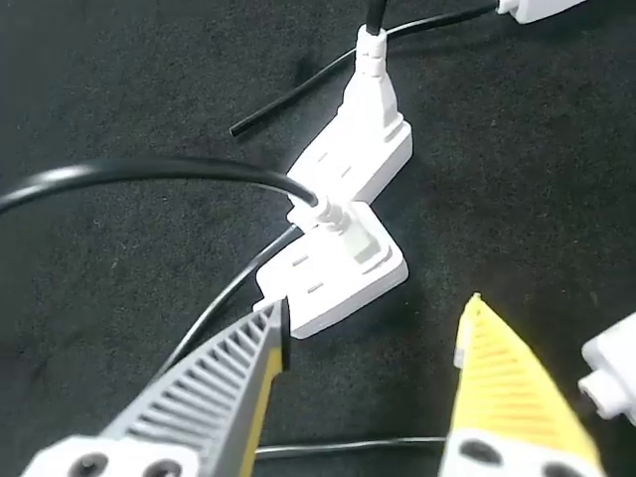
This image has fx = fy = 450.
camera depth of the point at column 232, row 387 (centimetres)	9.1
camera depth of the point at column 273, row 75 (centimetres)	21.8
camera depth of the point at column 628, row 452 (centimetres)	13.1
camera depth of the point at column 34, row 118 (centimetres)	25.2
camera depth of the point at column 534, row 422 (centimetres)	8.2
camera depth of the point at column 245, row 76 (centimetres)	22.3
